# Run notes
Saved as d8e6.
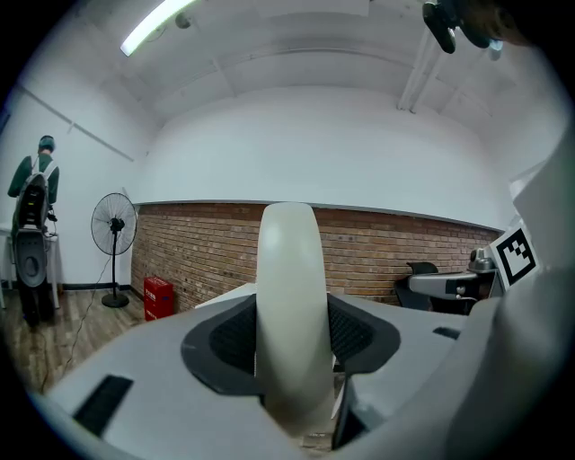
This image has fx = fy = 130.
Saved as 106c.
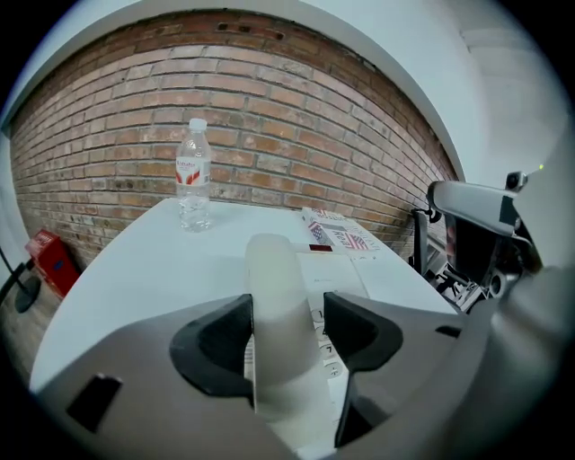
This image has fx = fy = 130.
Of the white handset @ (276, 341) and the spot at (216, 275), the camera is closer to the white handset @ (276, 341).
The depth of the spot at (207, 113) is thirty centimetres.
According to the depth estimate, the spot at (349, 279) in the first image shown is ninety-seven centimetres from the camera.
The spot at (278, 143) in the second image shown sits forty-one centimetres from the camera.
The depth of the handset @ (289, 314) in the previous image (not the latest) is nine centimetres.
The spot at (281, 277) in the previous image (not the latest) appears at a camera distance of ten centimetres.
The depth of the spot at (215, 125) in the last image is thirty-three centimetres.
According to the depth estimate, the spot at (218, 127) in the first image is one hundred thirty centimetres from the camera.
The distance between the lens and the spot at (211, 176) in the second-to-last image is one hundred eighteen centimetres.
